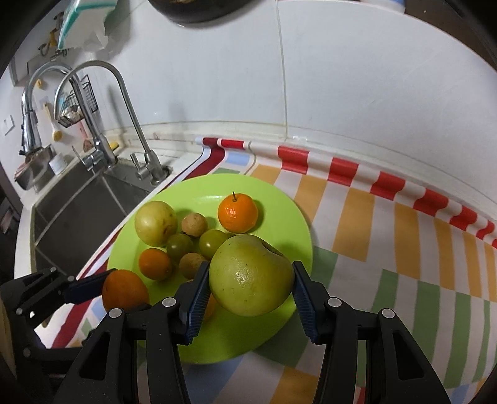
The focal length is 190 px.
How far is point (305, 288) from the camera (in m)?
0.090
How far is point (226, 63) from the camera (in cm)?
20.9
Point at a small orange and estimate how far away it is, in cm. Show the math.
Position in the image: (237, 211)
Edges: (226, 197), (249, 230)
Size in the image = √((249 − 226)² + (230 − 197)²) = 40 px
Physical size ≈ 3.9 cm
Distance from the camera = focal length × physical size ÷ size in the image = 190 × 3.9 ÷ 40 = 18.5 cm
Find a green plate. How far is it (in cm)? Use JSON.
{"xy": [225, 337], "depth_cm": 12.1}
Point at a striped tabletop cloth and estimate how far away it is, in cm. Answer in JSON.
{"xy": [396, 244], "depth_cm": 16.7}
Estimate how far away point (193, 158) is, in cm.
33.8
